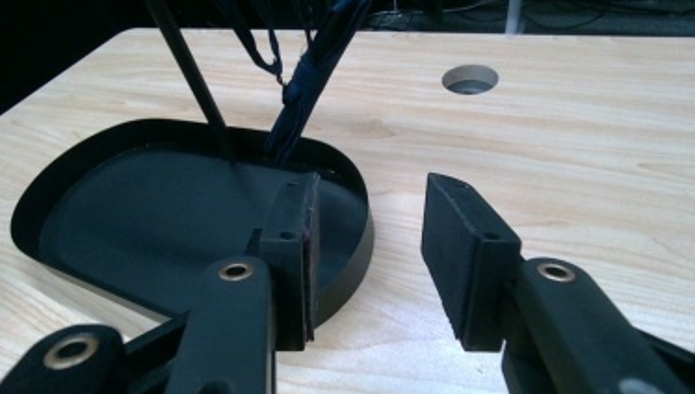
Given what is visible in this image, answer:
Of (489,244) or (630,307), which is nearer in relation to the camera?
(489,244)

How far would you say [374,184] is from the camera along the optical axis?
300mm

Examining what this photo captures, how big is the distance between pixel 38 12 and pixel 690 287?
128.1 cm

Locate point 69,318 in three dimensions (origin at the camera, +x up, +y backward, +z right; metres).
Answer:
(-0.082, -0.267, -0.188)

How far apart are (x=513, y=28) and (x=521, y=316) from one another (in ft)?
5.418

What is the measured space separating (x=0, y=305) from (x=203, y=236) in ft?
0.506

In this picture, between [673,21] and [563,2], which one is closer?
[673,21]

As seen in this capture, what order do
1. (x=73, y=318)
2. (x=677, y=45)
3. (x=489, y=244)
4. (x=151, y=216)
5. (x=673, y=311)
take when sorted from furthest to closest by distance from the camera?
(x=677, y=45), (x=151, y=216), (x=73, y=318), (x=673, y=311), (x=489, y=244)

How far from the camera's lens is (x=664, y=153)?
275mm

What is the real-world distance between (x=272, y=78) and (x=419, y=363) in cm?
33.1

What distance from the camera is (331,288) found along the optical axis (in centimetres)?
21.8

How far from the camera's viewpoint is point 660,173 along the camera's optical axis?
0.264 metres

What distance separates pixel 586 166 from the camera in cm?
27.8

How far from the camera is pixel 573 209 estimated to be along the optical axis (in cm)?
25.7

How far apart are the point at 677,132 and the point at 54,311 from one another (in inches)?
17.74

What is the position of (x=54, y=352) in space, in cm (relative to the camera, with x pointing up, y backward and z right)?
(-2.2, -5.5, -4.1)

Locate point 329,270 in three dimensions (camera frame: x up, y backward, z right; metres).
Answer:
(-0.046, -0.255, -0.011)

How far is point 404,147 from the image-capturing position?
32.2 centimetres

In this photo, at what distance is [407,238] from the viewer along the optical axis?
0.263 metres

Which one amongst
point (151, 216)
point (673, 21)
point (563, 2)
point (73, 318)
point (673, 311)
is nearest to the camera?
point (673, 311)

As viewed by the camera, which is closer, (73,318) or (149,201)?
(73,318)

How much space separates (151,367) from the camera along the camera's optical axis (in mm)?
64

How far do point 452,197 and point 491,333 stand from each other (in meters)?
0.030
